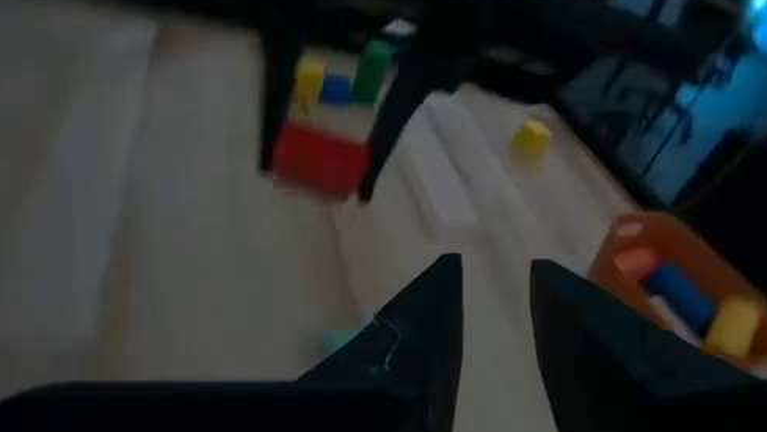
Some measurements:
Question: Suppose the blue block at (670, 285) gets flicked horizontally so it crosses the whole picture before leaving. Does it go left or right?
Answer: left

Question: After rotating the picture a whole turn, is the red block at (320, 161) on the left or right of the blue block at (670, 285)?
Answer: left

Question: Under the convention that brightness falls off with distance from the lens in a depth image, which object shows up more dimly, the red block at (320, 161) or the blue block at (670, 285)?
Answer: the blue block

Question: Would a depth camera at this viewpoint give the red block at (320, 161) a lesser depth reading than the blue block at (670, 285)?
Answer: yes

